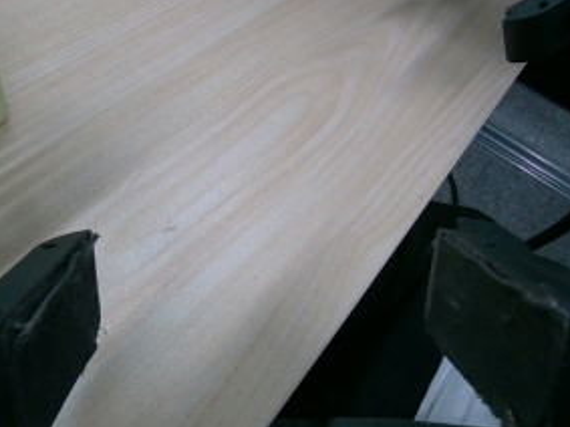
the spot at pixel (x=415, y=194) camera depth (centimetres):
16.8
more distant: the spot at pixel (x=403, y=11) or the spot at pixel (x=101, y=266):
spot at pixel (x=403, y=11)
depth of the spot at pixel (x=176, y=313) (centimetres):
12.0
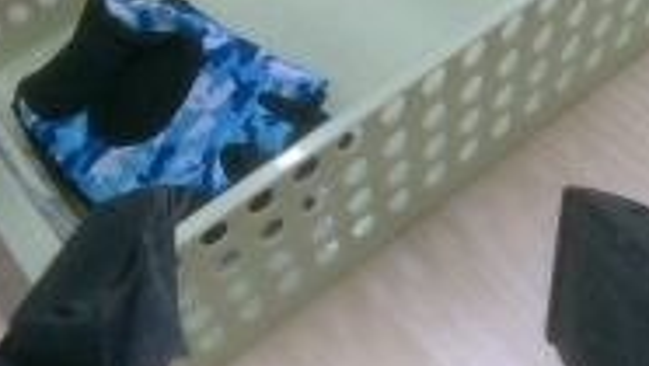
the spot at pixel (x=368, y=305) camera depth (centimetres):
25.3
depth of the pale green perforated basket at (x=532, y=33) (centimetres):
22.7
